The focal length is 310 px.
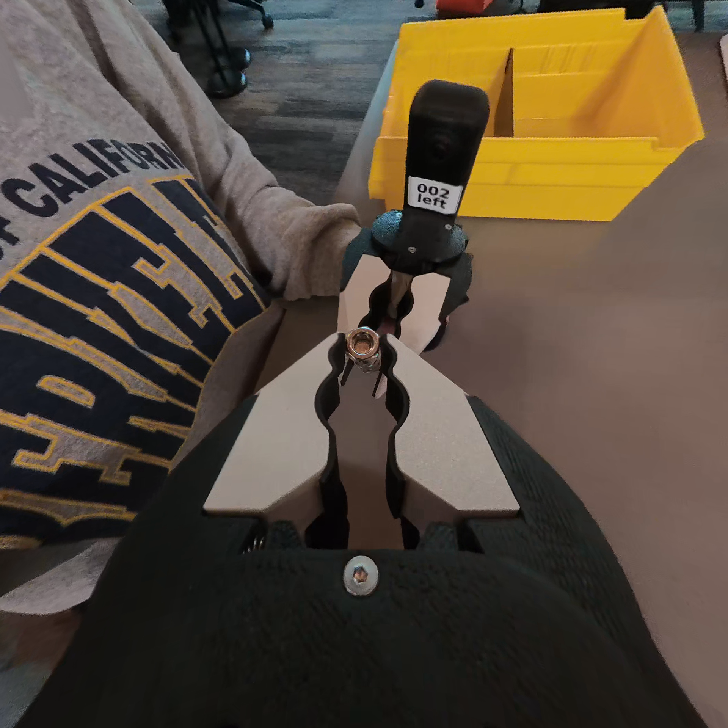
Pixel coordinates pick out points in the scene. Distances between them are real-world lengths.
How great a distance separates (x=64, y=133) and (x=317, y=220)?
7.21 inches

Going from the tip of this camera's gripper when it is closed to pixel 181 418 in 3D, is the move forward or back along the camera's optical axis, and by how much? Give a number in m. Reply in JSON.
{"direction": "forward", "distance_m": 0.103}

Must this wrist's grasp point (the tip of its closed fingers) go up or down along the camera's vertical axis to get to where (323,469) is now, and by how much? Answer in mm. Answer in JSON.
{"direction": "down", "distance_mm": 39}

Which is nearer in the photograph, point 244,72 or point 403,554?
point 403,554

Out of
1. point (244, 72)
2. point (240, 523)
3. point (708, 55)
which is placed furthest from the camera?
point (244, 72)

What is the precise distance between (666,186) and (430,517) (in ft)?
1.72

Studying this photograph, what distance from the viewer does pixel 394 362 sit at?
114 mm

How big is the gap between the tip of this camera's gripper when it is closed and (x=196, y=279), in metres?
0.18

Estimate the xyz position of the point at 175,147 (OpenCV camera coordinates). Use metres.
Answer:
(-0.166, -0.190, 0.269)

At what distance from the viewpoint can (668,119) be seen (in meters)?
0.29

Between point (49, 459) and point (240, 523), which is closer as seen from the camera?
point (240, 523)

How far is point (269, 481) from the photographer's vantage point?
0.07 m

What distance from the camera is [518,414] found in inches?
11.36

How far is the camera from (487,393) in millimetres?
300

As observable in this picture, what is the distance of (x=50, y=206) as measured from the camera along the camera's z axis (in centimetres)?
18.0

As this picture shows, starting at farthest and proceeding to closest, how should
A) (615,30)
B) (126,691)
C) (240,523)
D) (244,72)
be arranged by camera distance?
(244,72) → (615,30) → (240,523) → (126,691)

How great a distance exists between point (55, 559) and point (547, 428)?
40.1cm

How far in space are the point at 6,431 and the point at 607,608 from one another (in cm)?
26.1

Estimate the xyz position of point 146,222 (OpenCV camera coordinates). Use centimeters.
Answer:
(-15.7, -10.2, 22.1)

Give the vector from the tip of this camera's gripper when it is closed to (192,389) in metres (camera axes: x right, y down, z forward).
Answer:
(-0.147, 0.035, 0.109)

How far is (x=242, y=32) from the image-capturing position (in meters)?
2.02

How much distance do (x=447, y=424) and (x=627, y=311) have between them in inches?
13.64

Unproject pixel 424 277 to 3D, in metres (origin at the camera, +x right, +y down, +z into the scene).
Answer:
(0.043, -0.061, 0.215)

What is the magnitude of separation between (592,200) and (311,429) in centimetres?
41.0

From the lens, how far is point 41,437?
0.581ft

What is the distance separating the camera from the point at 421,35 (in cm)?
37.6

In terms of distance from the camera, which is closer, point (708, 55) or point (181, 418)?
point (181, 418)
